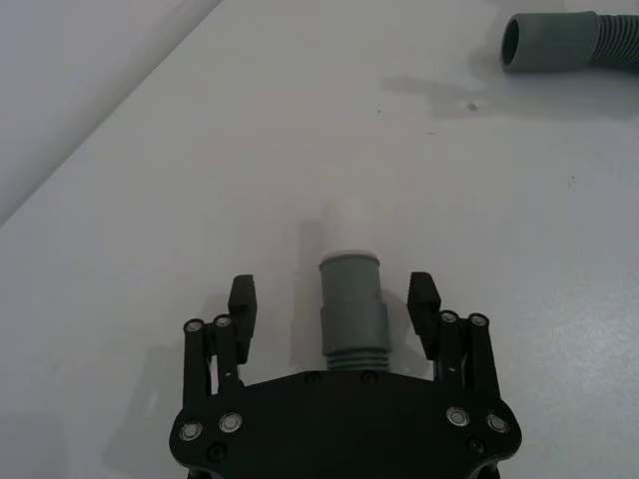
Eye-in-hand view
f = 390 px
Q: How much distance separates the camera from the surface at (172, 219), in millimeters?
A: Maybe 186 millimeters.
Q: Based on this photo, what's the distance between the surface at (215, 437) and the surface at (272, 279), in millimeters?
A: I'd say 88 millimeters.
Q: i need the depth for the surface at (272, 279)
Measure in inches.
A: Somewhere near 6.8 inches.
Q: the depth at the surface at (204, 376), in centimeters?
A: 12.1 centimeters or so.
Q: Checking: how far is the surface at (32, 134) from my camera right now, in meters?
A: Looks like 0.205 meters.
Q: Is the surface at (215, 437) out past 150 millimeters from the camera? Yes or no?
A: no
